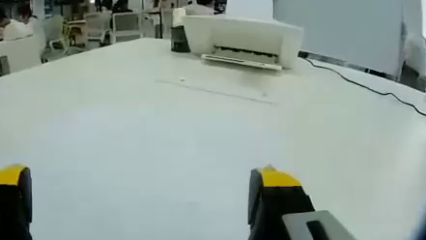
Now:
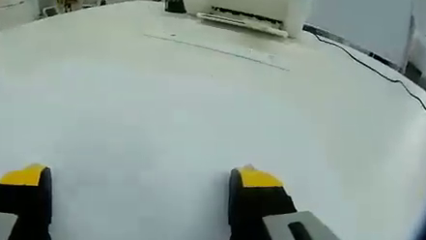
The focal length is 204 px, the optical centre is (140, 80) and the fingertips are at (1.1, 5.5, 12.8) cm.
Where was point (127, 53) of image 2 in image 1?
[137, 101]
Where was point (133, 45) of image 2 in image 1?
[142, 92]
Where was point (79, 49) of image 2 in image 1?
[93, 97]
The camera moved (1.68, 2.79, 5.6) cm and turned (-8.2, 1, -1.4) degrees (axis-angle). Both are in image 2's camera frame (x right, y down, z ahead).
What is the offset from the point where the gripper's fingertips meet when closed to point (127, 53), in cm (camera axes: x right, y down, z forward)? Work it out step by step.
In image 1: (137, 101)
Lens distortion: small
Without the rotation = (137, 101) rotated by (8.2, -1, 1.4) degrees = (133, 72)
Shift in y = 72 - 53 = 19 px
Pixels from centre = 72 - 80 = -8 px
Depth = (focal length × move down - pixels from centre × move ahead) / shift = (204 × 2.79 - (-8) × 5.6) / 19 = (569.16 - (-44.8)) / 19 = 613.96 / 19 = 32.3 cm
Right of the camera = (x - centre x) × depth / focal length = (127 - 140) × 32.3 / 204 = -2.1 cm
Down from the camera = (y - centre y) × depth / focal length = (53 - 80) × 32.3 / 204 = -4.3 cm
From the fingertips = (right, down, depth) - fingertips = (-2.1, -4.3, 32.3) - (1.1, 5.5, 12.8) = (-3.2, -9.8, 19.5) cm
Between the fingers? no
